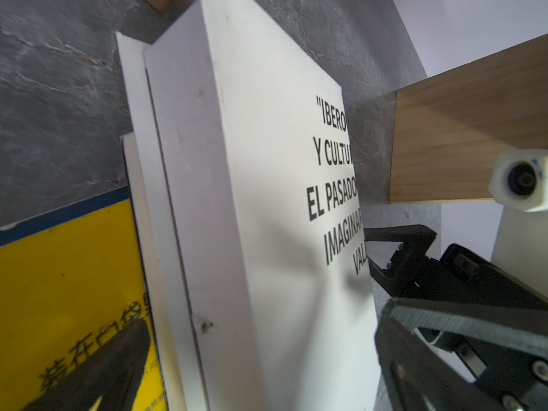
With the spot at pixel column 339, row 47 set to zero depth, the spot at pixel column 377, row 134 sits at 74 millimeters.
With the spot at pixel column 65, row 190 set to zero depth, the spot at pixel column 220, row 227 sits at -33 millimeters.
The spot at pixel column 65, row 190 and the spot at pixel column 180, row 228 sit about 73 millimeters from each other.
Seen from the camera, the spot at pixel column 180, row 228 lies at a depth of 82 millimeters.
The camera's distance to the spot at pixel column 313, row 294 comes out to 106 millimeters.
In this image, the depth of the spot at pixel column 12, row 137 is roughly 93 millimeters.
